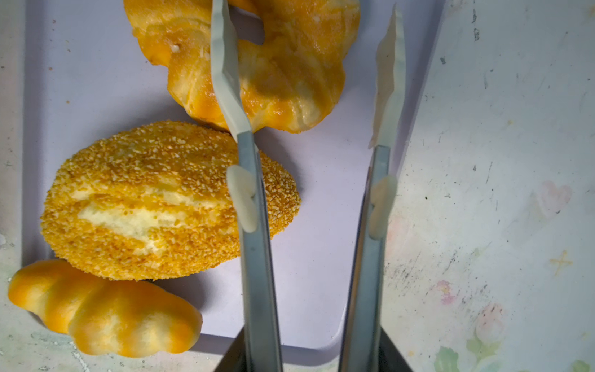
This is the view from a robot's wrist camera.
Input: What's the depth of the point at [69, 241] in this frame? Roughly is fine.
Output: about 16 cm
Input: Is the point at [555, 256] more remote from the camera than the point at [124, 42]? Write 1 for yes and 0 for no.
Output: 1
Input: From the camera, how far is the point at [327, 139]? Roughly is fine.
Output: about 20 cm
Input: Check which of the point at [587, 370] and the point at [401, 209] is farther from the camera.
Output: the point at [587, 370]
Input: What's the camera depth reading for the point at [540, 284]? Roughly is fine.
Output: about 24 cm
